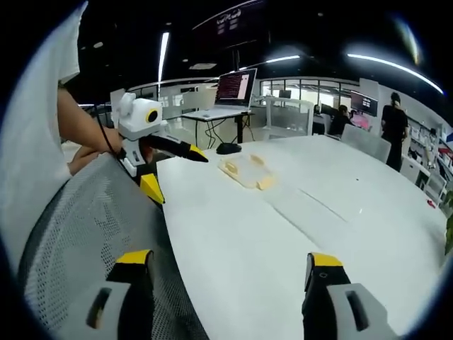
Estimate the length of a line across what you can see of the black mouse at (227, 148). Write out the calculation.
Actual size ≈ 9.6 cm
Edge pixels: (216, 148), (241, 148)
Size in pixels = 241 - 216 = 25 px
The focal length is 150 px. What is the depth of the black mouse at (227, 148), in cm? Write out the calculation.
Distance from the camera = focal length * actual size / size in pixels = 150 * 9.6 / 25 = 57.6 cm
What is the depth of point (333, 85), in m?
3.082
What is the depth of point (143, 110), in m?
0.195
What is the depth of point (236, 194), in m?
0.345
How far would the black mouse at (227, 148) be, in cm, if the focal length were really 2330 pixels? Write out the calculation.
Distance from the camera = focal length * actual size / size in pixels = 2330 * 9.6 / 25 = 894.7 cm
